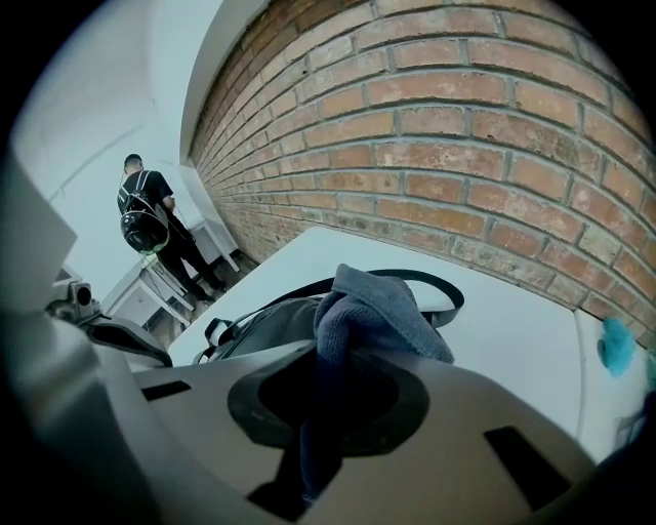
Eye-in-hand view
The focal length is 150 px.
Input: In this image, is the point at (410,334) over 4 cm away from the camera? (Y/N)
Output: Y
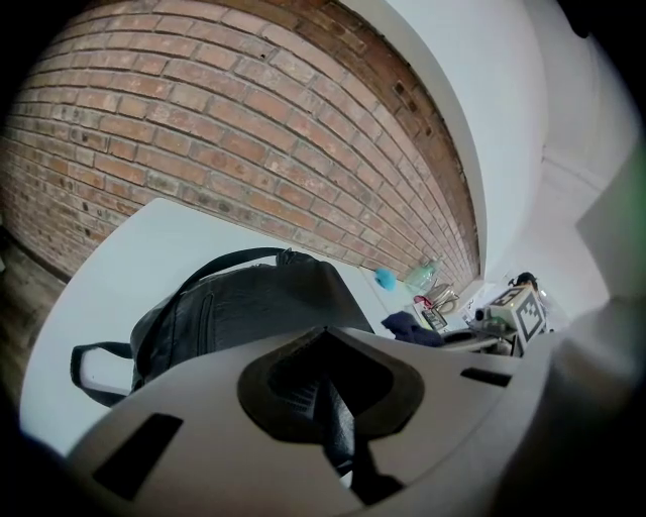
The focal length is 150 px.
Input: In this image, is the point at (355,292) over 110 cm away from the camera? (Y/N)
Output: N
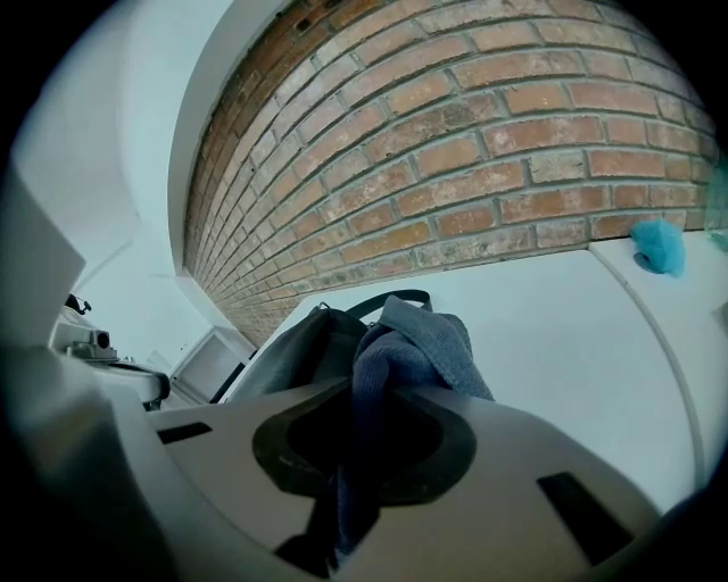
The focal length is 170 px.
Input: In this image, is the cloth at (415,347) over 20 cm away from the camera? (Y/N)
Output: N
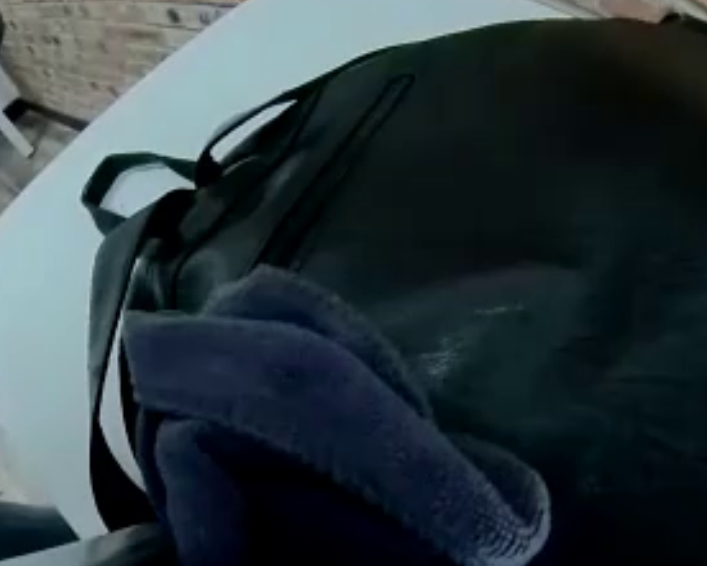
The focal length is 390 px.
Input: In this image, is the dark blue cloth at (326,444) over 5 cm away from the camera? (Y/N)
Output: Y
